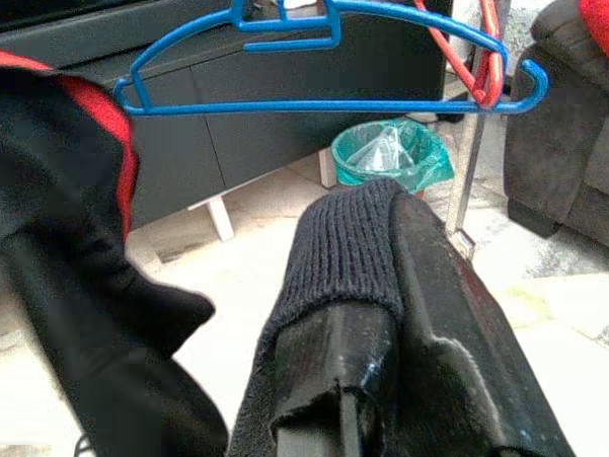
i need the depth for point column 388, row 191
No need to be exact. 81 millimetres
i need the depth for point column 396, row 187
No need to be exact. 85 millimetres
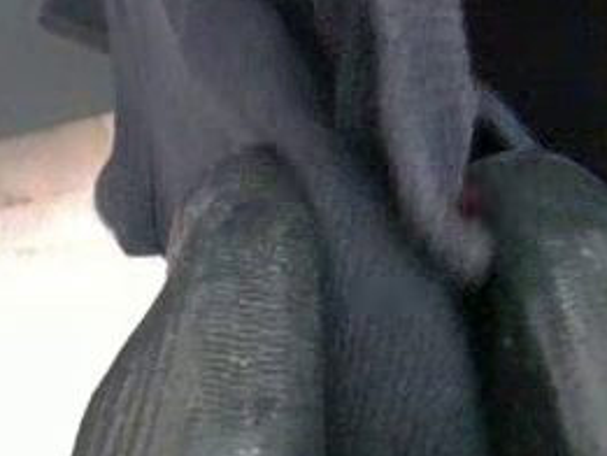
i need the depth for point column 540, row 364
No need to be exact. 63 millimetres
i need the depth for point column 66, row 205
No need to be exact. 1080 millimetres
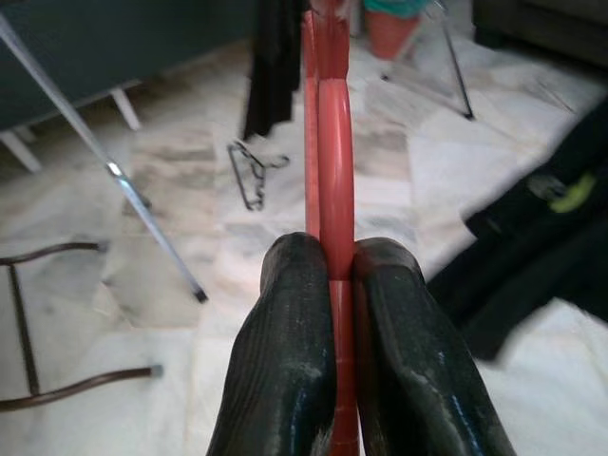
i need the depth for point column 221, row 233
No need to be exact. 1101 millimetres
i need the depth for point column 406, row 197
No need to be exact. 1110 millimetres
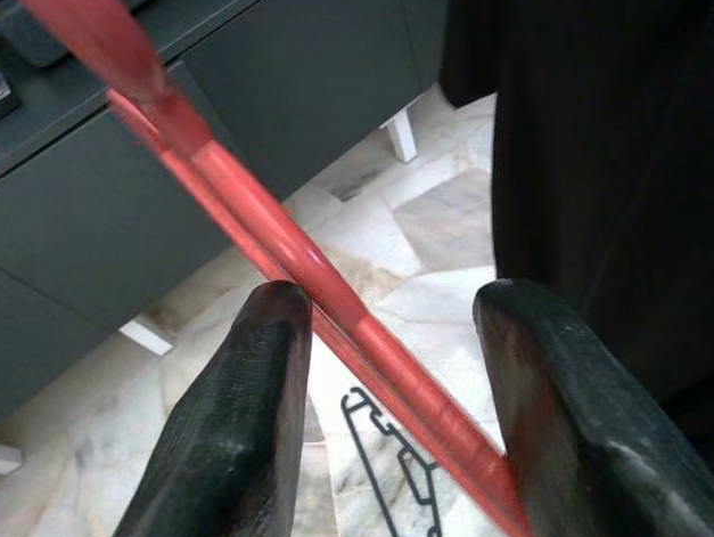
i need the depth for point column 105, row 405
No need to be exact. 988 millimetres
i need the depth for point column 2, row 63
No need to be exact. 693 millimetres
